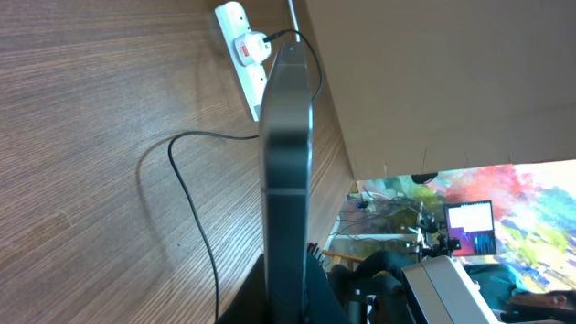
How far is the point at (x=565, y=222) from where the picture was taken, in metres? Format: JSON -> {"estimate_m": 2.161}
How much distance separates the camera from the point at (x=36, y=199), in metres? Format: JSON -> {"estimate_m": 0.263}
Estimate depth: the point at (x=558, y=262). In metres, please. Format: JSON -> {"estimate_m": 2.302}
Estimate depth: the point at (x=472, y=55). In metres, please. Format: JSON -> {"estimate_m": 0.700}
